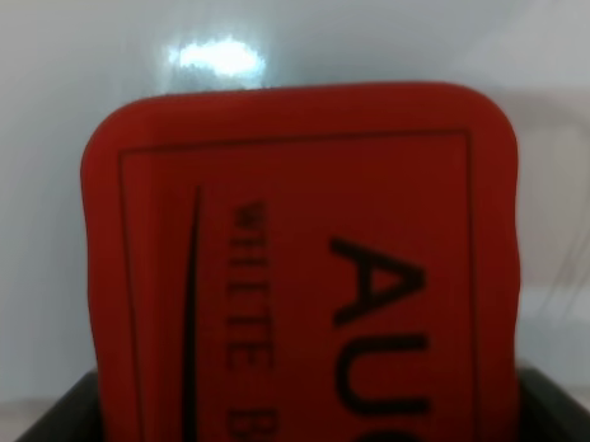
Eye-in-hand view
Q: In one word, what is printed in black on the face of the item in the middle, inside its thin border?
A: Lettering
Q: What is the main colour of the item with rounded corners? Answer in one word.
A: Red
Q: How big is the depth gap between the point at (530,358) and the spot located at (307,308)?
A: 0.029 meters
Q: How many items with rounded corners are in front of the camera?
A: Just one
